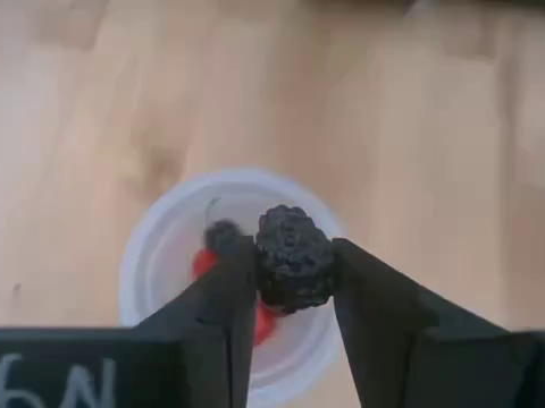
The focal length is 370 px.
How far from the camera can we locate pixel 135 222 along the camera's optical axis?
0.250m

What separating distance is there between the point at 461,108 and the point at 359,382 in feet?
0.906

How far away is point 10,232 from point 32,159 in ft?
0.181

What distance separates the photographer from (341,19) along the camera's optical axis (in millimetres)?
317

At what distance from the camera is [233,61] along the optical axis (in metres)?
0.296

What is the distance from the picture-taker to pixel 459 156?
28.5cm

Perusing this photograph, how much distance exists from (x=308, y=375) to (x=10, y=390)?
0.136 m

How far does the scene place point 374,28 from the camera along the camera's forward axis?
0.317m

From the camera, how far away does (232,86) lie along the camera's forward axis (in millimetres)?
289

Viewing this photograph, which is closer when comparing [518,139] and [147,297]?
[147,297]

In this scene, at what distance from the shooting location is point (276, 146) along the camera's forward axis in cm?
27.6

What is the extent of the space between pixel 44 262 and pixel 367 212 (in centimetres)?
22.3

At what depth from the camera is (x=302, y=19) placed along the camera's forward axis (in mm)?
314

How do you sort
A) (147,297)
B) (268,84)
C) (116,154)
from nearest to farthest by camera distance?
(147,297), (116,154), (268,84)

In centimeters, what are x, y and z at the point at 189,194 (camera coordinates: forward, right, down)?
(17.4, -4.0, -0.5)

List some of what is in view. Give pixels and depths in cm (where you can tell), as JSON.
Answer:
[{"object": "dark bumpy berry", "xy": [294, 260], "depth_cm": 9.5}, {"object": "cup", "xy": [168, 261]}]

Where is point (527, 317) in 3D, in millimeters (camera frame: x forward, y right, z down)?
(252, 170, 76)

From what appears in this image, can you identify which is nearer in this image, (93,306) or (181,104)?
(93,306)
